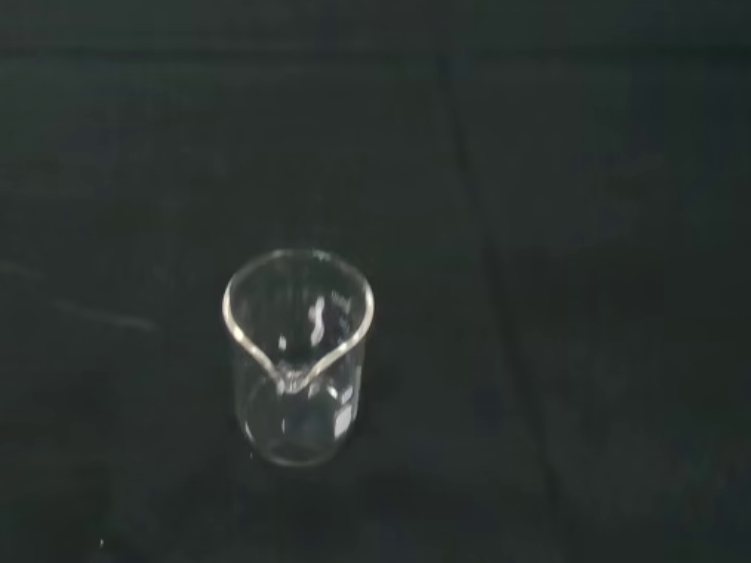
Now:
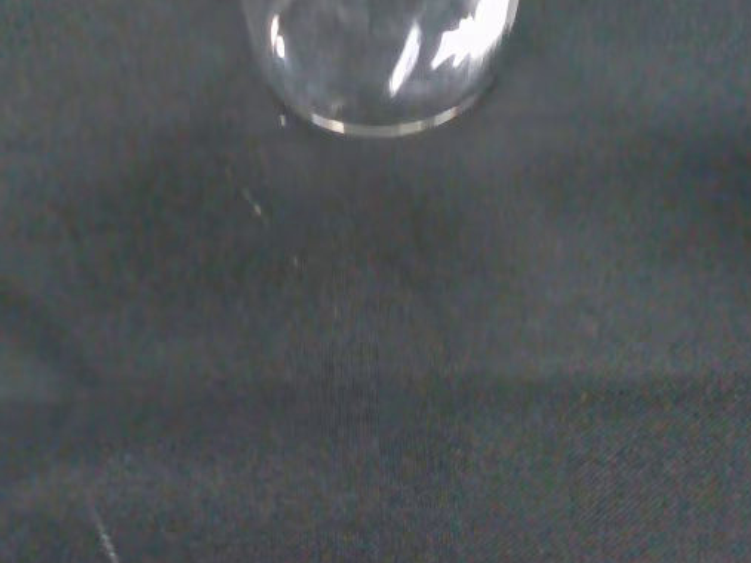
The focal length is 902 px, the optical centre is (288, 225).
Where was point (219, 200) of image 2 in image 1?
[224, 497]
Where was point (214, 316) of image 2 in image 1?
[221, 555]
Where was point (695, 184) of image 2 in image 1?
[438, 495]
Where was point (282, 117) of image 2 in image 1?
[251, 454]
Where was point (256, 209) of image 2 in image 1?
[241, 502]
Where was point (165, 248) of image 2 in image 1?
[198, 521]
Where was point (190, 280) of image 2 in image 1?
[210, 537]
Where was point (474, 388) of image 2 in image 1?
out of view
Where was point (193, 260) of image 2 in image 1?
[211, 527]
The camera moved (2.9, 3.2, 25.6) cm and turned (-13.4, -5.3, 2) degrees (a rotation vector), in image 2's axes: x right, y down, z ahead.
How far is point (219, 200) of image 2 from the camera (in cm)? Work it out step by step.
Same point in image 1: (224, 497)
Lens distortion: small
Corrected for the turn = (224, 497) rotated by (13.4, 5.3, -2) degrees = (314, 278)
Parallax in x = 314 - 219 = 95 px
Pixels from centre = 314 - 288 = 26 px
Depth = (focal length * move right - pixels from centre * move ahead) / parallax = (902 * 2.9 - 26 * 25.6) / 95 = (2615.8 - 665.6) / 95 = 1950.2 / 95 = 20.5 cm
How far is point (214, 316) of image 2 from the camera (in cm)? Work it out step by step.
Same point in image 1: (221, 555)
Lens distortion: small
Corrected for the turn = (221, 555) rotated by (13.4, 5.3, -2) degrees = (314, 331)
Parallax in x = 314 - 214 = 100 px
Pixels from centre = 314 - 288 = 26 px
Depth = (focal length * move right - pixels from centre * move ahead) / parallax = (902 * 2.9 - 26 * 25.6) / 100 = (2615.8 - 665.6) / 100 = 1950.2 / 100 = 19.5 cm
